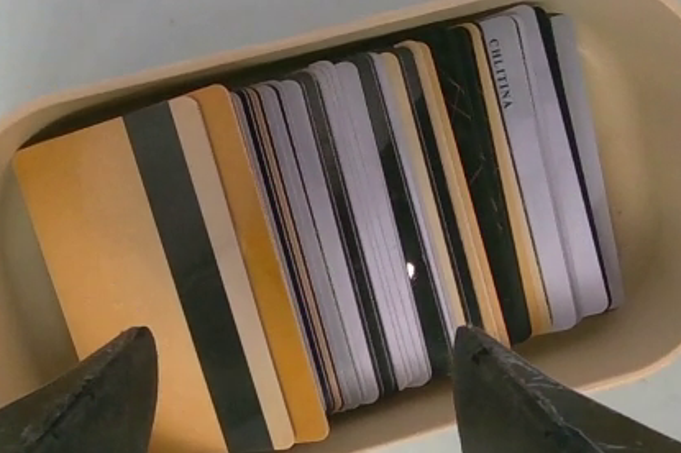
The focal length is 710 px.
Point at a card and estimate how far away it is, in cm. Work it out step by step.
Pixel: (246, 192)
Edges: (211, 87), (319, 439)
Span in pixels = sqrt((319 - 211)**2 + (439 - 87)**2) = 368 px
True span ~ 8.5 cm
Distance from the camera = focal length * true span / span in pixels = 710 * 8.5 / 368 = 16.4 cm
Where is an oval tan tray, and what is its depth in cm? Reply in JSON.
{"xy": [657, 87], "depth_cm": 18.7}
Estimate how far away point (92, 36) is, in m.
0.19
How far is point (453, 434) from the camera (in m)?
0.22
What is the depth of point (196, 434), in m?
0.17
